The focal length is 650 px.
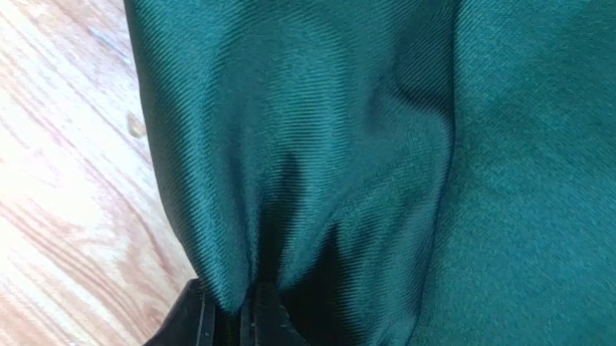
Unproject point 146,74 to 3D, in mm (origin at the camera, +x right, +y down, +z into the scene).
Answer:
(-34, -20, 134)

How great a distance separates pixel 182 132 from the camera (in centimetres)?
13.0

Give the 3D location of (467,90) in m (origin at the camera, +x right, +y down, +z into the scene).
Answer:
(0.033, -0.017, 0.144)

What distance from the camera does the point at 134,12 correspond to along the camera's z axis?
0.13m

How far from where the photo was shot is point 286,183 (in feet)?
0.45

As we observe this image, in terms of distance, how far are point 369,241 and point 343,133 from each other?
2.5 centimetres

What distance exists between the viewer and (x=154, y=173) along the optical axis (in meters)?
0.15

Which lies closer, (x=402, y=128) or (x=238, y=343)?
(x=238, y=343)

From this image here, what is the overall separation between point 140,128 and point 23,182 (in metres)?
0.03

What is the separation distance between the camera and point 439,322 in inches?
6.01

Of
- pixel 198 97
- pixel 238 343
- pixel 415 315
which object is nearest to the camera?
pixel 238 343

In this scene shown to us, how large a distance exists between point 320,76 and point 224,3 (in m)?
0.02

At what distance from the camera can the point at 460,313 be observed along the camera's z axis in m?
0.15

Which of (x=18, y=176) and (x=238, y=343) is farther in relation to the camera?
(x=18, y=176)

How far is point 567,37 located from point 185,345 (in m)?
0.10

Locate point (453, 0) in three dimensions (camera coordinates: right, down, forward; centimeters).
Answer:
(3.0, -3.6, 14.3)

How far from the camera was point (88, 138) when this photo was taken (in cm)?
15.2

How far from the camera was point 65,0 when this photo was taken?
0.15 metres

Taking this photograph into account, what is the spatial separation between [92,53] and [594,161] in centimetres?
11.3

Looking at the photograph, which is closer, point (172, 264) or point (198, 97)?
point (198, 97)

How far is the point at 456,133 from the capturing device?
0.480ft

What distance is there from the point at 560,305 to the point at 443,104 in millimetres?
53

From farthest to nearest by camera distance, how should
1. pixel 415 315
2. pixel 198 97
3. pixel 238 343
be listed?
1. pixel 415 315
2. pixel 198 97
3. pixel 238 343
